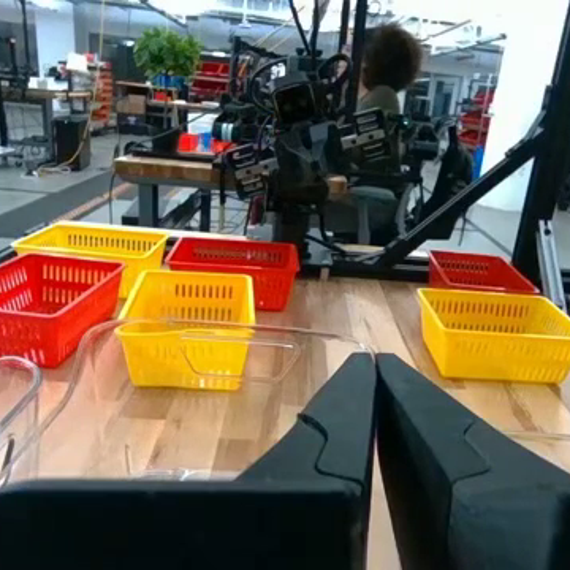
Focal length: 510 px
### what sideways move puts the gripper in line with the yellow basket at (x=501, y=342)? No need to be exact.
15 centimeters right.

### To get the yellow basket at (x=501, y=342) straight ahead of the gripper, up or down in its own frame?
Down.

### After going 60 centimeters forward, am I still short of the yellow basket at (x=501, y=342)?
No.

